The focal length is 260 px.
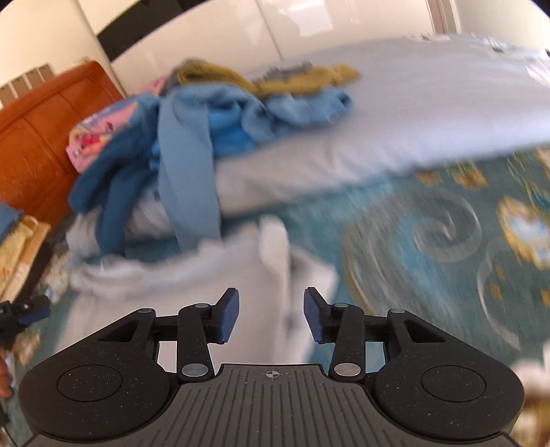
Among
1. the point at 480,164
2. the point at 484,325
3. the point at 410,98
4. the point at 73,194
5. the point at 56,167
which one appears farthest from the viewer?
the point at 56,167

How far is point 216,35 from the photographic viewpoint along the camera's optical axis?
45.20 inches

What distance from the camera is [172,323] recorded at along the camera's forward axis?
0.085 metres

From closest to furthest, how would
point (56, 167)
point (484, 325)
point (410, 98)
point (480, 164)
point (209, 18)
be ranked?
point (484, 325), point (480, 164), point (410, 98), point (56, 167), point (209, 18)

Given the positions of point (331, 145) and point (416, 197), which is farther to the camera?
point (331, 145)

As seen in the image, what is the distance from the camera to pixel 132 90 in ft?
4.436

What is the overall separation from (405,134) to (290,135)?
15.0 centimetres

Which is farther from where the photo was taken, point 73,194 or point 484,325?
point 73,194

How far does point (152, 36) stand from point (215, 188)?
157.7 cm

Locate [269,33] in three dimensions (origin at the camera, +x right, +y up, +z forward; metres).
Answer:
(-0.017, 1.169, 1.147)

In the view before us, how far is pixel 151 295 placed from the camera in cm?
28.2

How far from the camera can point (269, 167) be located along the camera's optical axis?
29.9 cm

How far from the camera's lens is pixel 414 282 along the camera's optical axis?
0.182m

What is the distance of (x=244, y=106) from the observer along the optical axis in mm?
312

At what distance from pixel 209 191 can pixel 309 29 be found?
142.3cm

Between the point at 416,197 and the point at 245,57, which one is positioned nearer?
the point at 416,197

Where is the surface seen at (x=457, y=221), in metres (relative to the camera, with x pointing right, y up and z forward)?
(0.176, 0.014, 0.199)

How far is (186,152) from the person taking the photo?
12.04 inches

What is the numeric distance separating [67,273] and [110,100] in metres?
1.124

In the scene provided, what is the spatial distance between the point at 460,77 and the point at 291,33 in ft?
4.102

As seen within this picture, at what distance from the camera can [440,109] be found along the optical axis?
0.807 ft

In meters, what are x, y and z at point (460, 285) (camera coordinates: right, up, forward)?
(0.149, -0.039, 0.161)

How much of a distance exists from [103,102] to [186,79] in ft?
3.884
